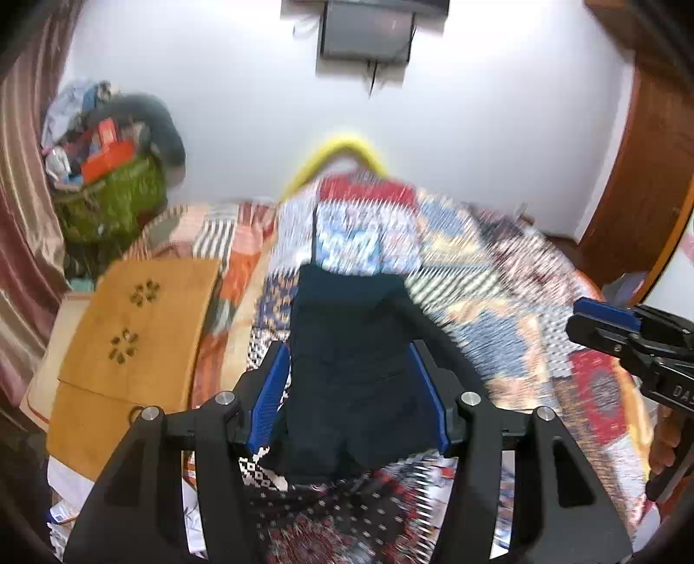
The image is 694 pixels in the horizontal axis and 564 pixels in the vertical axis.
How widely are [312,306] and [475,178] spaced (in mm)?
1478

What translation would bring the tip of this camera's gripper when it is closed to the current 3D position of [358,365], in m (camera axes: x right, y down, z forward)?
(0.013, 0.069, 0.187)

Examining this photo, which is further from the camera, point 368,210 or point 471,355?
point 368,210

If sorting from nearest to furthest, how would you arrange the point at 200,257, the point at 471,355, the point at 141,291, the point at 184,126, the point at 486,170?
the point at 471,355 → the point at 141,291 → the point at 200,257 → the point at 184,126 → the point at 486,170

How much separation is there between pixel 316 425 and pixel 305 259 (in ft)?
1.024

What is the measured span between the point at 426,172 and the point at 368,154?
0.357 meters

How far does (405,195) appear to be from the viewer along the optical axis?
0.618 meters

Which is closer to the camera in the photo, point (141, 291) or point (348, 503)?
point (348, 503)

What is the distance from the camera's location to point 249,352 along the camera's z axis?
0.369 meters

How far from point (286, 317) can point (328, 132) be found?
3.558ft

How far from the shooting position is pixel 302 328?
369 mm

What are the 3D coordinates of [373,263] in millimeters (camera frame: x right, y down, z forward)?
(50, -34, 518)

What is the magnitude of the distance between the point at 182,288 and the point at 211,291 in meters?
0.068

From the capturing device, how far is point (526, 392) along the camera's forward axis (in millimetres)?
283

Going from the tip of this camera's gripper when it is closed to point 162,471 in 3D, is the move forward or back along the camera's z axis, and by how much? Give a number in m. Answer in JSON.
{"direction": "back", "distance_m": 0.082}

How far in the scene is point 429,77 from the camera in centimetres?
98.7

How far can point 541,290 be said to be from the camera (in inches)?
18.35

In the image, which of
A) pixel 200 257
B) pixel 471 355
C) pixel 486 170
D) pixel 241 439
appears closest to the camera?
pixel 241 439

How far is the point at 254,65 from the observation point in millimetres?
868

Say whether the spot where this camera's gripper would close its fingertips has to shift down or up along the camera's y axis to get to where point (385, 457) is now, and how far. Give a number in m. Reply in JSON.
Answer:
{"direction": "down", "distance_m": 0.146}

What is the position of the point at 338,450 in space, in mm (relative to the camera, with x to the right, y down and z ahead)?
(-9, 174, 235)

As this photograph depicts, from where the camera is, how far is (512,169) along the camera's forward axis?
1.371 metres

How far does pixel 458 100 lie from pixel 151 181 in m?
1.615

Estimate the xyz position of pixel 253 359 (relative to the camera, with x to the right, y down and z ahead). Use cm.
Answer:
(-13.8, 11.4, 35.9)

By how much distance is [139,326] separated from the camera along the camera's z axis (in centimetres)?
38.6

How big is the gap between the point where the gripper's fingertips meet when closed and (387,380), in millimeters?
189

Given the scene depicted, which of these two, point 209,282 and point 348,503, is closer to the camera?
point 348,503
